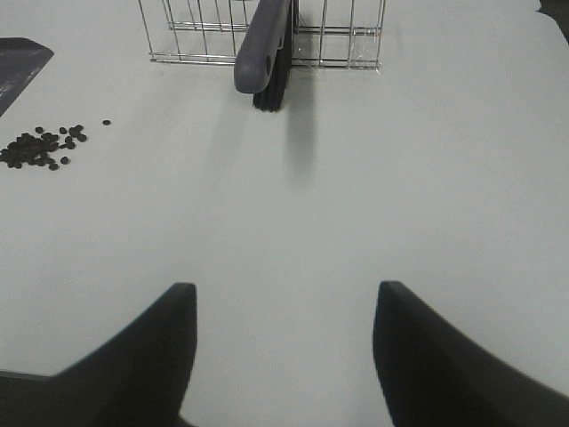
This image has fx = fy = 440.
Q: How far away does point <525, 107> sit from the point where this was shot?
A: 51.7cm
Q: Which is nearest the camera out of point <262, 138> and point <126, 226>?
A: point <126, 226>
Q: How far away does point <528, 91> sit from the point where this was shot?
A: 53.5cm
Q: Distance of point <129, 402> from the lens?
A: 7.0cm
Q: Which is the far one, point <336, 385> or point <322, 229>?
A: point <322, 229>
